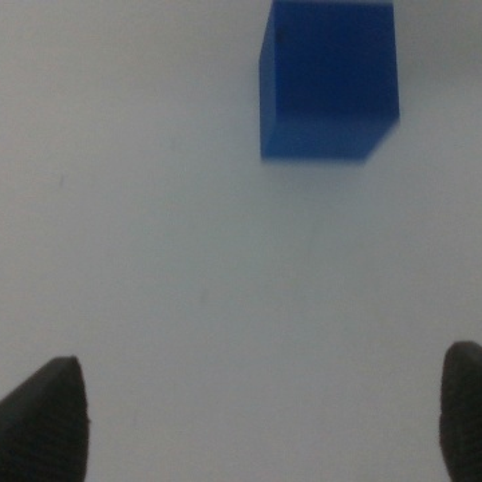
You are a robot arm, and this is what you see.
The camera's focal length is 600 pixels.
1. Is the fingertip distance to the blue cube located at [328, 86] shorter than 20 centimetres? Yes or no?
yes
